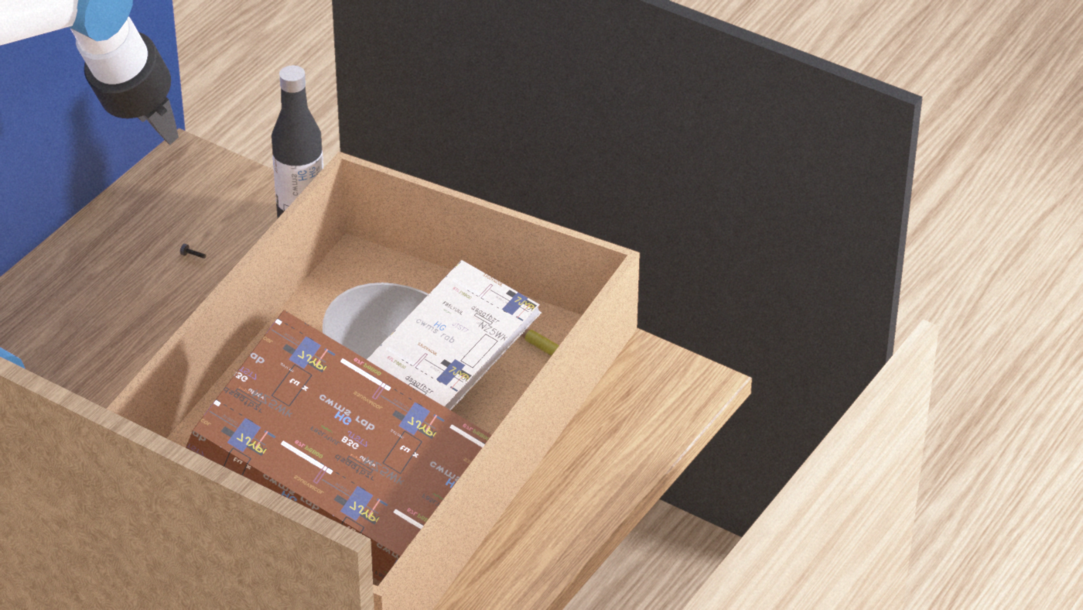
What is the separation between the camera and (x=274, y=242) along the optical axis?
3382mm

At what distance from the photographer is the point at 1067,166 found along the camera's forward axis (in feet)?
15.564

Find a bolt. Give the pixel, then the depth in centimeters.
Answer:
(187, 250), 352.0 centimeters

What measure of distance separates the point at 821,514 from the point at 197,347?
739 millimetres

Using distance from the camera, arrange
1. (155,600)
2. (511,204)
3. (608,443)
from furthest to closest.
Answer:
(511,204), (608,443), (155,600)

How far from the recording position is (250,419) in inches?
122.63

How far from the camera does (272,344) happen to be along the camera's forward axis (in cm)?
318.7

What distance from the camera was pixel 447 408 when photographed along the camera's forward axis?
10.666 ft

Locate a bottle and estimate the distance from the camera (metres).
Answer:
(294, 140), 3.453 metres

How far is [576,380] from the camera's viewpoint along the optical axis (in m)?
3.293

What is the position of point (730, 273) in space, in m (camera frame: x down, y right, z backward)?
(-0.041, 0.248, -3.822)

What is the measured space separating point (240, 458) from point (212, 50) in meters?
1.994

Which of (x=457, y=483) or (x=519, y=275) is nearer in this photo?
(x=457, y=483)

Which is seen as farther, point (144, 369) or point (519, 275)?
point (519, 275)

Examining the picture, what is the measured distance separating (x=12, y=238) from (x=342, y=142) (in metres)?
0.736

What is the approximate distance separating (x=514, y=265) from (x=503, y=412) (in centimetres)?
21.1

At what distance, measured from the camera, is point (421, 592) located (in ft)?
10.026

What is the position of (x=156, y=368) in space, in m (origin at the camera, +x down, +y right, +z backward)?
(0.070, -0.425, -3.212)

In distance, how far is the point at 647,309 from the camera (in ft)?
12.979
